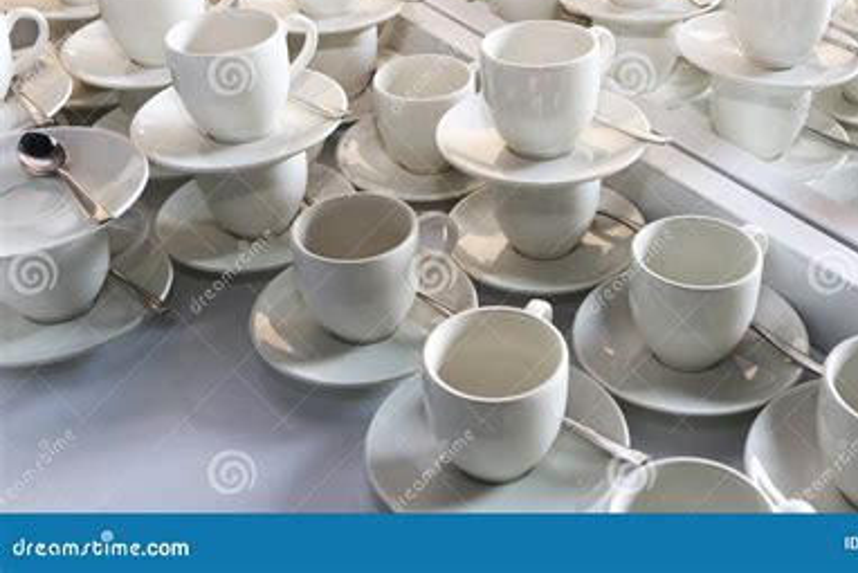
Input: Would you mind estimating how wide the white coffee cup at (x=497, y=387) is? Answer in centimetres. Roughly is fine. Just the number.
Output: 7
